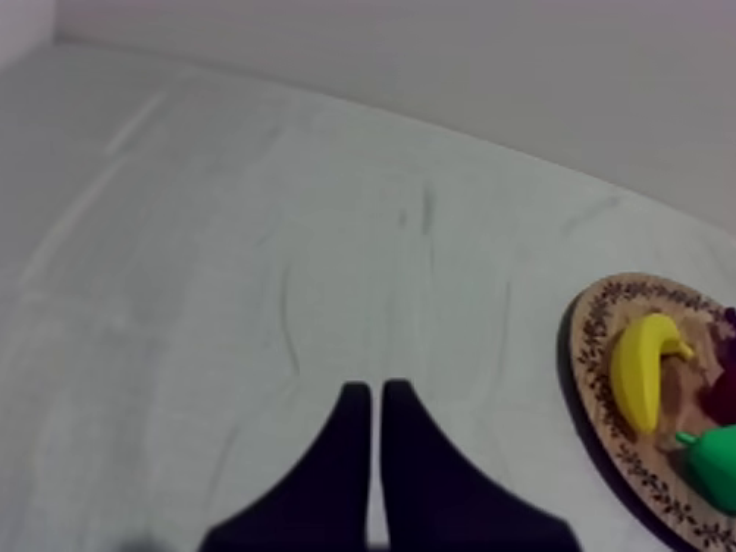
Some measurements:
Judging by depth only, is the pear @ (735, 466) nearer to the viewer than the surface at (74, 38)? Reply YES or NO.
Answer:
YES
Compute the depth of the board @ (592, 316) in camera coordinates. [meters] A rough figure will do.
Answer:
That's 0.45m.
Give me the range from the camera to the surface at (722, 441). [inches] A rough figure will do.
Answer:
Its depth is about 13in.
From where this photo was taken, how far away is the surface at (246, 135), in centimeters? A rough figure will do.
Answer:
The depth is 54cm.
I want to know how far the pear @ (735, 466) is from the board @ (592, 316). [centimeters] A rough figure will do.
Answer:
My estimate is 18cm.
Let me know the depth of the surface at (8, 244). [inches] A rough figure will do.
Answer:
It's 14in away.
